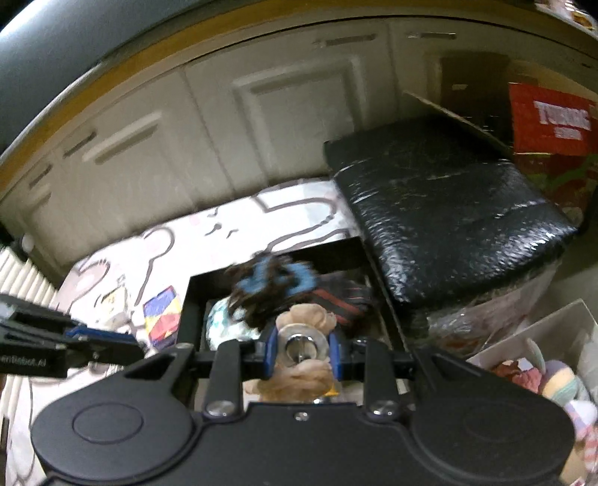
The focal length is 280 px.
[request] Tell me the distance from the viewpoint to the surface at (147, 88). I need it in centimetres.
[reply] About 35.6 centimetres.
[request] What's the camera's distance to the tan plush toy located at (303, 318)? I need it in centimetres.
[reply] About 12.7 centimetres.
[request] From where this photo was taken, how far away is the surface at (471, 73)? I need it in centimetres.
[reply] About 37.4 centimetres.
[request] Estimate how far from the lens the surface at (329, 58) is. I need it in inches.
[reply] About 14.6 inches.
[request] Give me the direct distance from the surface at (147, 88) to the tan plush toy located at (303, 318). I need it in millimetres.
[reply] About 479 millimetres.
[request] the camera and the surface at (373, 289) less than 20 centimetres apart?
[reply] No.
